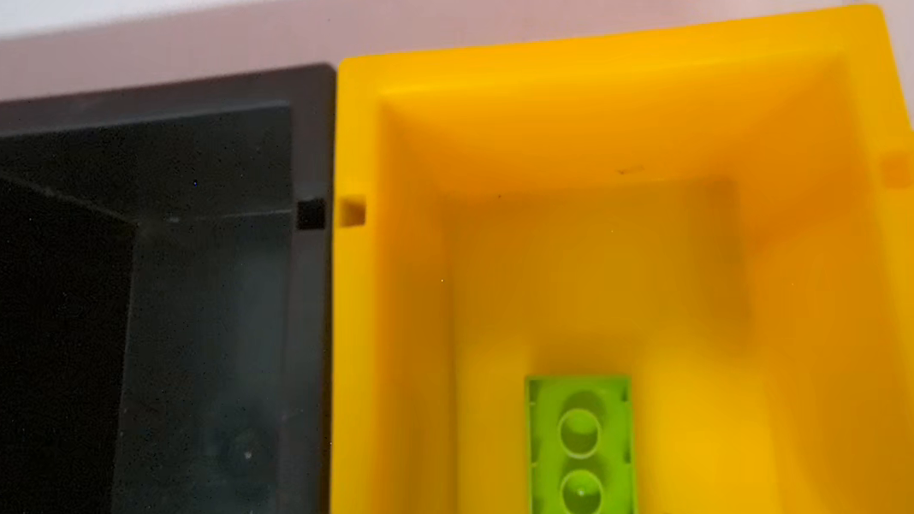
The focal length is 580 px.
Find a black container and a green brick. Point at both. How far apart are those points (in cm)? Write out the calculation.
Black container: pixel (80, 473), depth ≈ 18.6 cm
Green brick: pixel (582, 434), depth ≈ 17.2 cm
Difference in the image plane ≈ 16.1 cm
Depth difference = 18.6 - 17.2 = 1.4 cm
Distance = √(difference in the image plane² + depth difference²) = √(16.1² + 1.4²) = 16.2 cm
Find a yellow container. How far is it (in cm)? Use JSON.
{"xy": [644, 205], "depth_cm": 19.2}
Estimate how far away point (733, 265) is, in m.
0.185
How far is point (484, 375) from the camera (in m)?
0.188
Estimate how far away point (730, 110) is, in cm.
13.9
